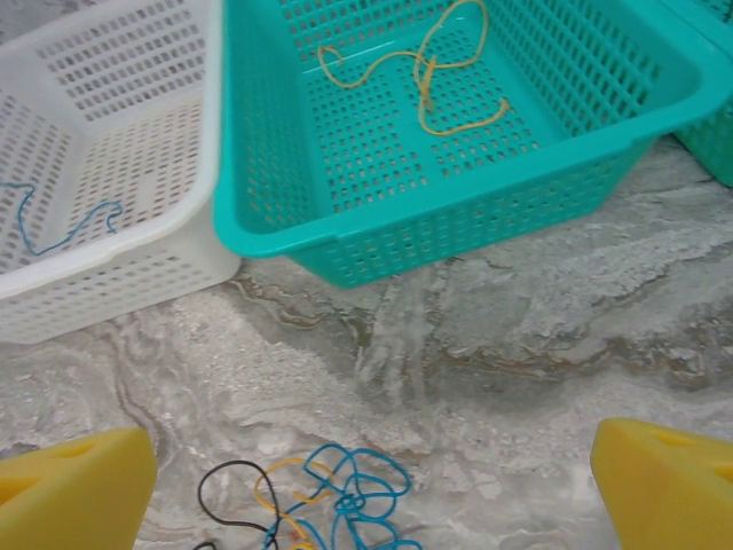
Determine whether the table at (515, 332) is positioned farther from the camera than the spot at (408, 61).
nope
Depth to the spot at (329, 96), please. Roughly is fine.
44 cm
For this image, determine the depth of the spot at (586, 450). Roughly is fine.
23 cm
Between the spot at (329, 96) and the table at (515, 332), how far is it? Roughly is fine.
30 cm
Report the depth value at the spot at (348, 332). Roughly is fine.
30 cm
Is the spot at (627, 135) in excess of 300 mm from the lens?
nope
